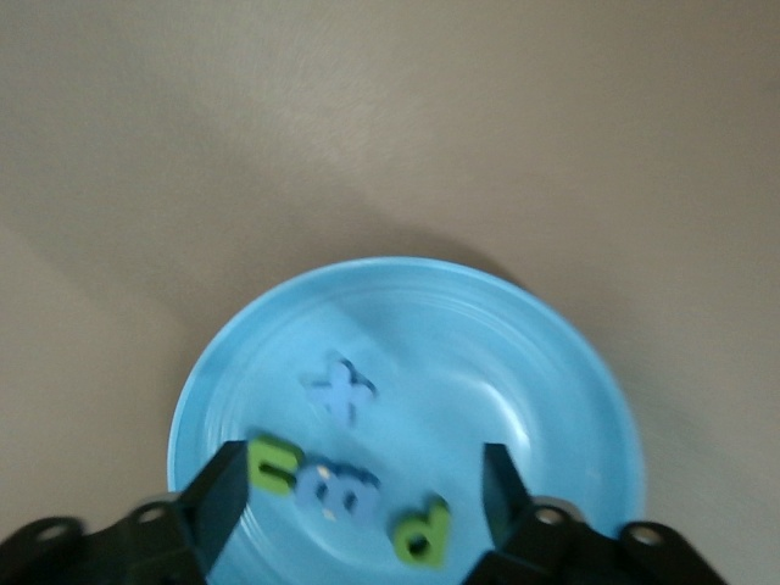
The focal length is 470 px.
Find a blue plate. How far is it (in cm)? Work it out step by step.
Position in the image: (467, 365)
Edges: (173, 421), (631, 421)
Span in pixels = 631 - 173 = 458 px
Actual span ≈ 18.5 cm
Depth = focal length * actual span / span in pixels = 470 * 18.5 / 458 = 19.0 cm
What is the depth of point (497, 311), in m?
0.194
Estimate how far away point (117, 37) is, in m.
0.197
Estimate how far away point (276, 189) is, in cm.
20.5
